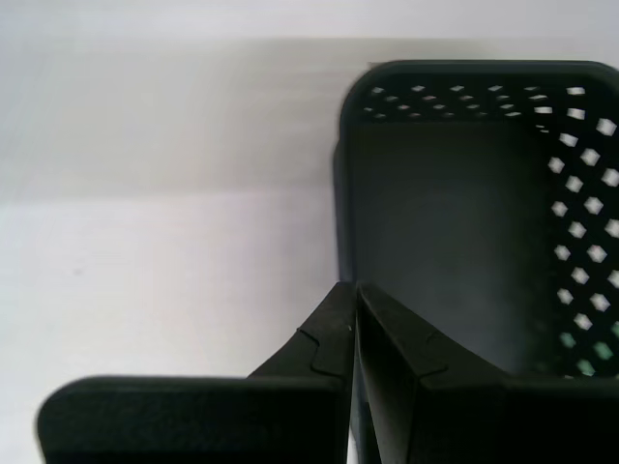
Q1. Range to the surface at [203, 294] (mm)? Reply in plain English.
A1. Measured from the camera, the surface at [203, 294] is 205 millimeters away.

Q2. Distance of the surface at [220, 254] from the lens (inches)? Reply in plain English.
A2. The distance between the lens and the surface at [220, 254] is 8.1 inches.

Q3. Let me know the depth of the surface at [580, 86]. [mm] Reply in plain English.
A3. The z-distance from the camera to the surface at [580, 86] is 174 millimeters.

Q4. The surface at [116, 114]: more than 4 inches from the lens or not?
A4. Yes.

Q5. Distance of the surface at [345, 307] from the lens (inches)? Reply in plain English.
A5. The z-distance from the camera to the surface at [345, 307] is 3.3 inches.

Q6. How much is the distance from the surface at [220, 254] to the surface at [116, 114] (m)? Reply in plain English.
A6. Measured point to point, the surface at [220, 254] and the surface at [116, 114] are 0.095 meters apart.

